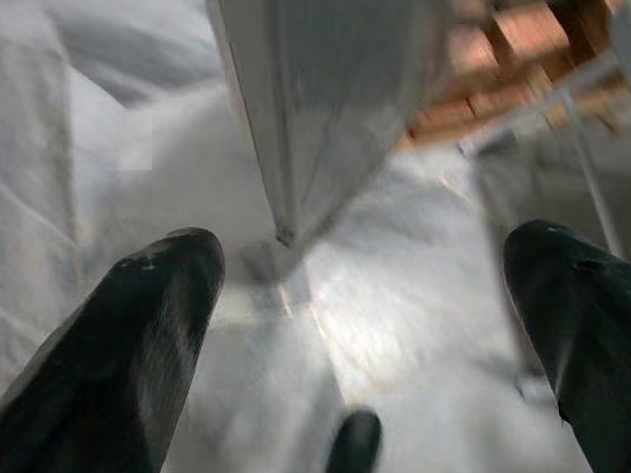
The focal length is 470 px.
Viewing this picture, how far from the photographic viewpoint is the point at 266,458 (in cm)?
64.6

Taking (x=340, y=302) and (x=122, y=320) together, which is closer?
(x=122, y=320)

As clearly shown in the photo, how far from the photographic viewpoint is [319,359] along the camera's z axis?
687mm

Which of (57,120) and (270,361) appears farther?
(57,120)

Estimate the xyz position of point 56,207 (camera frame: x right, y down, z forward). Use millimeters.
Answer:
(-437, -50, 799)

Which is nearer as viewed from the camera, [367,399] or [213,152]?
[367,399]

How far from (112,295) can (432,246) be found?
0.71 metres

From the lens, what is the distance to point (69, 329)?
0.06 meters

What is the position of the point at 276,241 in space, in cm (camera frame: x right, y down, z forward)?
(-6.3, 0.8, 74.4)

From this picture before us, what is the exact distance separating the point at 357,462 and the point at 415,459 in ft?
0.29

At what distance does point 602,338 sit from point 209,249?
0.235ft

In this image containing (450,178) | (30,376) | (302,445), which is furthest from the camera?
(450,178)

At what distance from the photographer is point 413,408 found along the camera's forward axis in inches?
26.26

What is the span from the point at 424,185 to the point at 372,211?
10.5cm

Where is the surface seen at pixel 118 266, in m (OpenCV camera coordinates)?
(-0.032, 0.005, 0.078)

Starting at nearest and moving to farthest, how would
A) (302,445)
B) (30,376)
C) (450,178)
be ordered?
(30,376), (302,445), (450,178)

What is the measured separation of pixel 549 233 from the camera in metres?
0.09

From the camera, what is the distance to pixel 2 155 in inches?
32.75

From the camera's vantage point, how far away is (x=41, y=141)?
0.84 meters

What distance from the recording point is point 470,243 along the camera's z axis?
749 millimetres

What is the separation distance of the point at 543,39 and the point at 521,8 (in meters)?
0.06

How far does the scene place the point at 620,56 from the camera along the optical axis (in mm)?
435

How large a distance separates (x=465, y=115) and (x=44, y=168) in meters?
0.74
